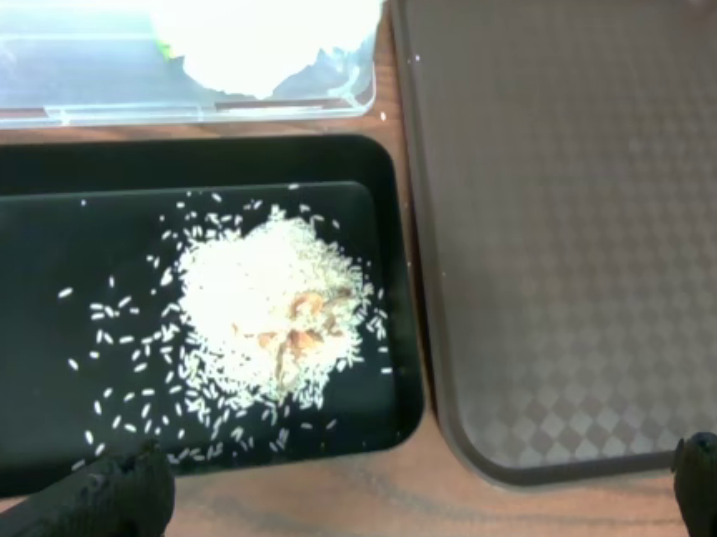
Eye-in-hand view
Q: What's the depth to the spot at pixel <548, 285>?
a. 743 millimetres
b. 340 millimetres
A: b.
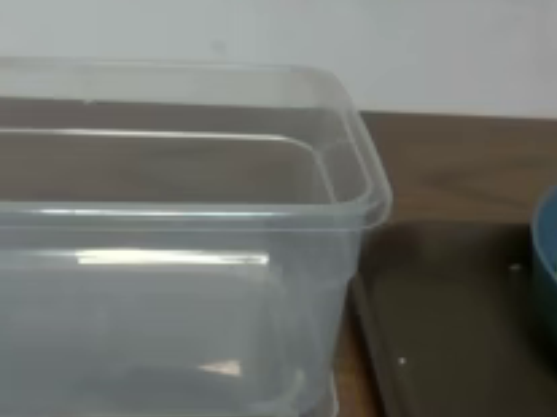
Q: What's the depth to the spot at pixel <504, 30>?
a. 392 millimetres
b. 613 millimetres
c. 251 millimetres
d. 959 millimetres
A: b.
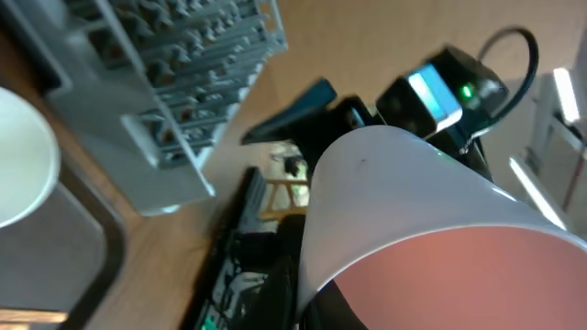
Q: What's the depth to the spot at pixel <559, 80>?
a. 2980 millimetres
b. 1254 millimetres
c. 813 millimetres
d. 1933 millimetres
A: a.
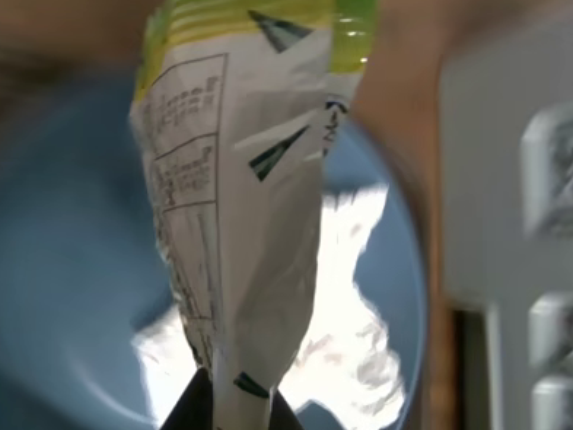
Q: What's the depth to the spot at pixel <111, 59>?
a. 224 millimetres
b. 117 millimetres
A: a.
